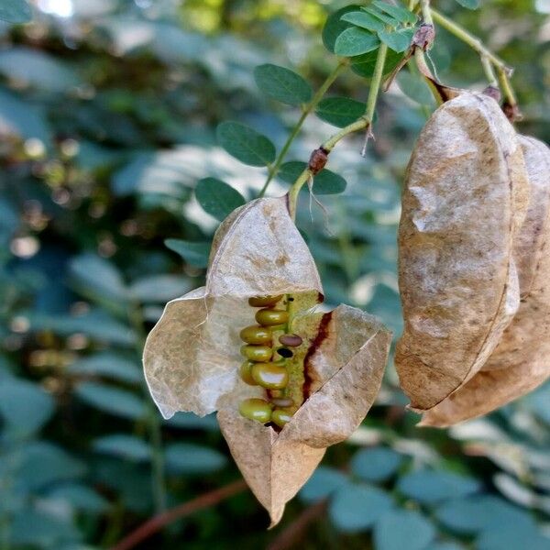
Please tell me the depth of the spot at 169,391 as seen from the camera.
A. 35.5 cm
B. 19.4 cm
B

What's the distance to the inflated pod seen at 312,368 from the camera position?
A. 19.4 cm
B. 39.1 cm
A

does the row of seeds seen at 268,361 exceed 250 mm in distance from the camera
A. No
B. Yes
A

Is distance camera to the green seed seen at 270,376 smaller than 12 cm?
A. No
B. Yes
A

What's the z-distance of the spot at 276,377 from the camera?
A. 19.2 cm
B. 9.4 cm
A

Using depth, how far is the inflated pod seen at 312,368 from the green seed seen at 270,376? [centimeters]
0.7 cm

